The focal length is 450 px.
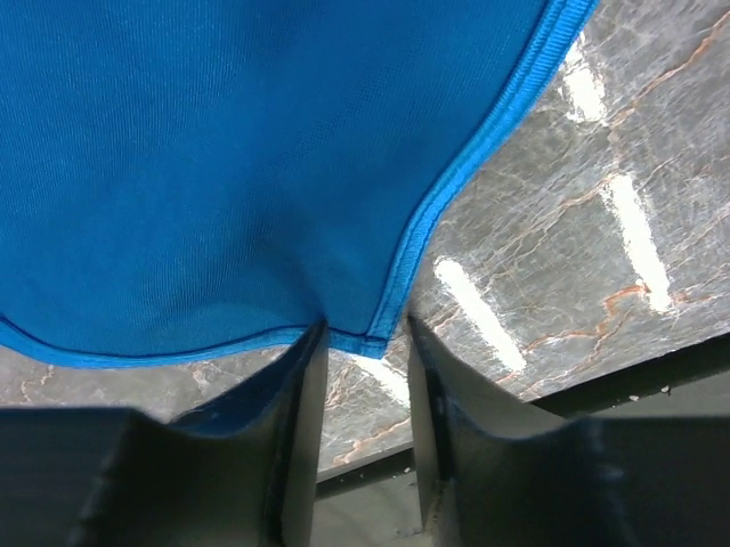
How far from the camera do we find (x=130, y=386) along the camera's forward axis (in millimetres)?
172

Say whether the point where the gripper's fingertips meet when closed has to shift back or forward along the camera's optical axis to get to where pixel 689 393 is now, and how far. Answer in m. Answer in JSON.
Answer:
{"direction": "forward", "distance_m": 0.029}

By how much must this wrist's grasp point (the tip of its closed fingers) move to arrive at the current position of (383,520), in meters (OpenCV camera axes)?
(0.009, 0.119, 0.101)

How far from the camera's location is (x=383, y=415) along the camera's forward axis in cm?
18.6

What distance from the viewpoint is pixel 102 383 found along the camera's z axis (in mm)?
170

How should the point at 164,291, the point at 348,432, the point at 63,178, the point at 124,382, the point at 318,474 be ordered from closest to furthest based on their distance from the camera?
the point at 318,474
the point at 63,178
the point at 164,291
the point at 124,382
the point at 348,432

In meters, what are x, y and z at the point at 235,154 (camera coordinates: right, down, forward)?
(-0.033, -0.029, 0.108)

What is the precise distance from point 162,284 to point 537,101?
0.11 m

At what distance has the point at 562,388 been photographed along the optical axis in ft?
0.57

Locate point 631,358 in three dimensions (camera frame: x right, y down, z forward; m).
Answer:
(0.096, 0.031, 0.164)

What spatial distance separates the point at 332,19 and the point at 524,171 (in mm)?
59

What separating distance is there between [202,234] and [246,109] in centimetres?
3.8

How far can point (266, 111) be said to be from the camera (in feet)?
0.33

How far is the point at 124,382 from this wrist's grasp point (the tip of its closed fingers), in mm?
98

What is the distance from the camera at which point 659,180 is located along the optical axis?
0.12 m

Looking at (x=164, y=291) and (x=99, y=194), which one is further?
(x=164, y=291)

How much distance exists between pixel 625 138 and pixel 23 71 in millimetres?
139

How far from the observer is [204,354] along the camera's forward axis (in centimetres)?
15.6

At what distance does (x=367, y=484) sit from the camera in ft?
0.74

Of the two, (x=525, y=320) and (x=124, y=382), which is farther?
(x=124, y=382)

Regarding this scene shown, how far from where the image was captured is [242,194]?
115 millimetres

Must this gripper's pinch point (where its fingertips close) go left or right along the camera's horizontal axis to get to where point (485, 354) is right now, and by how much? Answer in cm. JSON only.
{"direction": "right", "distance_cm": 4.3}

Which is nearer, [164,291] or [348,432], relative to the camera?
[164,291]

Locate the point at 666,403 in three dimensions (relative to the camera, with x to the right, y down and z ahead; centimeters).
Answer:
(12.2, 5.3, 18.3)

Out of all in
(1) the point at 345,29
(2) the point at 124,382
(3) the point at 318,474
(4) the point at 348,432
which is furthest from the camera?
(4) the point at 348,432

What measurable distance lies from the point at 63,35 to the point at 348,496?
22.3 cm

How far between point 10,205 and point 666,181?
17.3cm
